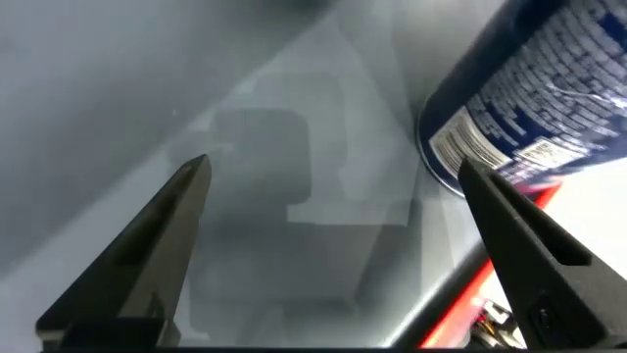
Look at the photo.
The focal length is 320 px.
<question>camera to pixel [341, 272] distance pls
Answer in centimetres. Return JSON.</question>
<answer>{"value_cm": 13.6}</answer>
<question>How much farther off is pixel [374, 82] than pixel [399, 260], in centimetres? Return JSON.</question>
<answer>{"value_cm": 2.3}</answer>
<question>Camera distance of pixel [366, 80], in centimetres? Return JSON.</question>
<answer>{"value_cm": 16.0}</answer>
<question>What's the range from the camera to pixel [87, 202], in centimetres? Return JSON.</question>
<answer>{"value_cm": 14.3}</answer>
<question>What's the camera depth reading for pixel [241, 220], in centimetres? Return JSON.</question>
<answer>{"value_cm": 14.2}</answer>
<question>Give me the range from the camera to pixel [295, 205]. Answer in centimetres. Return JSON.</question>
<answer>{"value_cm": 14.3}</answer>
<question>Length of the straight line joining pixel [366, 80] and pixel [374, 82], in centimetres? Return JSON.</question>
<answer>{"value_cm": 0.4}</answer>
